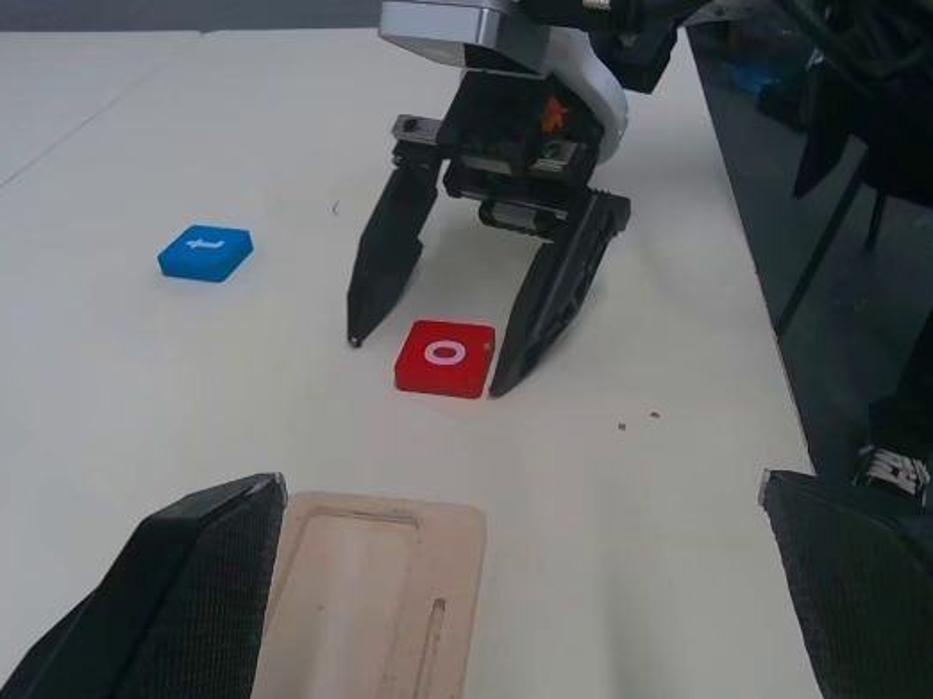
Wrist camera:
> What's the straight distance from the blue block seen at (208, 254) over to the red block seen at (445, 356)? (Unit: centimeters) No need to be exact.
~13 cm
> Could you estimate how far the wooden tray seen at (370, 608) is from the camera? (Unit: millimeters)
~177 mm
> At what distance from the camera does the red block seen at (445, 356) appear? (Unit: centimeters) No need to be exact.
~25 cm
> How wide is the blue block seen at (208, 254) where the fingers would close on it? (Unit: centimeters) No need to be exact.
~3 cm
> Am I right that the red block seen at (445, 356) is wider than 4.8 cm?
no
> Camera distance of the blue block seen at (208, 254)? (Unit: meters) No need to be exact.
~0.30 m
